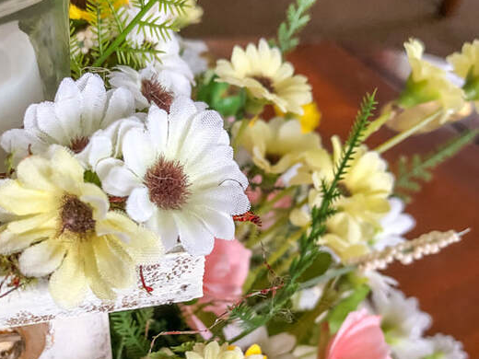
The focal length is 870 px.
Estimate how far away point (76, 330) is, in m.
0.299
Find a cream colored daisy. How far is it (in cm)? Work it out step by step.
Pixel: (68, 228)
Opposite edges: (0, 180), (133, 282)
Span in pixels = √((133 - 0)² + (282 - 180)²) = 168 px
Actual span ≈ 4.3 cm
Depth = focal length · actual span / span in pixels = 870 · 4.3 / 168 = 22.3 cm
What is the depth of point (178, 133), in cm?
23.1
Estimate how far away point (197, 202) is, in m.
0.229
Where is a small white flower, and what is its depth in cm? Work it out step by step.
Pixel: (179, 177)
Opposite edges: (147, 114), (212, 247)
Span in pixels = √((212 - 147)² + (247 - 114)²) = 148 px
Actual span ≈ 3.9 cm
Depth = focal length · actual span / span in pixels = 870 · 3.9 / 148 = 22.9 cm
